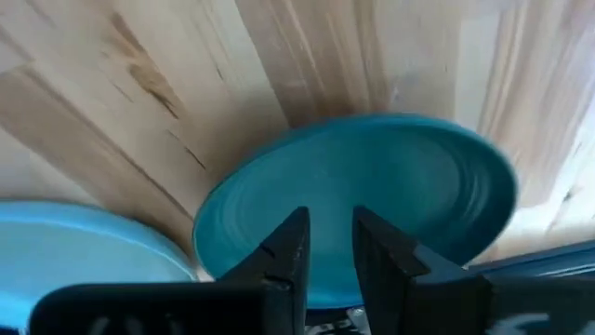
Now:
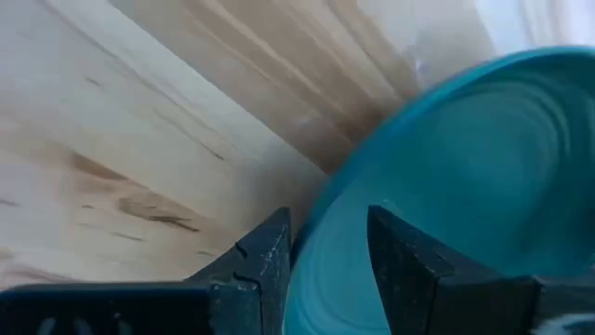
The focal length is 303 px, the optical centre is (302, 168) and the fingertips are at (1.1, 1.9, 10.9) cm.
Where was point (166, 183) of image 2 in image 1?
[172, 71]
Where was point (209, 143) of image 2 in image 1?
[218, 60]
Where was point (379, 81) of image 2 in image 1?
[362, 85]
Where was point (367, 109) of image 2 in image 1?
[342, 100]
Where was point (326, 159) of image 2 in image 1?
[294, 118]
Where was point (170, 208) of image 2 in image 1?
[164, 90]
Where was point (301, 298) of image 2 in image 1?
[226, 202]
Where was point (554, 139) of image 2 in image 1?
[457, 186]
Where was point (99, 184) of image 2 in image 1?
[122, 44]
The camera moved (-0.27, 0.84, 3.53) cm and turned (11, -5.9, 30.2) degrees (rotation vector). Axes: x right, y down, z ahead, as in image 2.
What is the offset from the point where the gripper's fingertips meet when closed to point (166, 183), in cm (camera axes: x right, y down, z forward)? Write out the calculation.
In image 1: (172, 71)
Lens distortion: small
Corrected for the turn = (172, 71) rotated by (-11, 5.9, -30.2) degrees = (194, 197)
Disparity in x = 194 - 166 = 28 px
Pixels from centre = 194 - 302 = -108 px
Depth = (focal length * move right - pixels from centre * move ahead) / disparity = (303 * (-0.27) - (-108) * 3.53) / 28 = (-81.81 - (-381.24)) / 28 = 299.43 / 28 = 10.7 cm
Right of the camera = (x - centre x) * depth / focal length = (166 - 302) * 10.7 / 303 = -4.8 cm
Down from the camera = (y - centre y) * depth / focal length = (183 - 168) * 10.7 / 303 = 0.5 cm
From the fingertips = (right, down, depth) - fingertips = (-4.8, 0.5, 10.7) - (1.1, 1.9, 10.9) = (-5.9, -1.4, -0.2) cm
Would the fingertips close on that exact spot? no
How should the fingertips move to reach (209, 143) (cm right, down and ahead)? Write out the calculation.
In image 1: (218, 60)
Lens distortion: small
Corrected for the turn = (218, 60) rotated by (-11, 5.9, -30.2) degrees = (226, 166)
Disparity in y = 166 - 143 = 23 px
Pixels from centre = 166 - 168 = -2 px
Depth = (focal length * move down - pixels from centre * move ahead) / disparity = (303 * 0.84 - (-2) * 3.53) / 23 = (254.52 - (-7.06)) / 23 = 261.58 / 23 = 11.4 cm
Right of the camera = (x - centre x) * depth / focal length = (209 - 302) * 11.4 / 303 = -3.5 cm
Down from the camera = (y - centre y) * depth / focal length = (143 - 168) * 11.4 / 303 = -0.9 cm
From the fingertips = (right, down, depth) - fingertips = (-3.5, -0.9, 11.4) - (1.1, 1.9, 10.9) = (-4.6, -2.8, 0.5) cm
Would the fingertips close on that exact spot? no
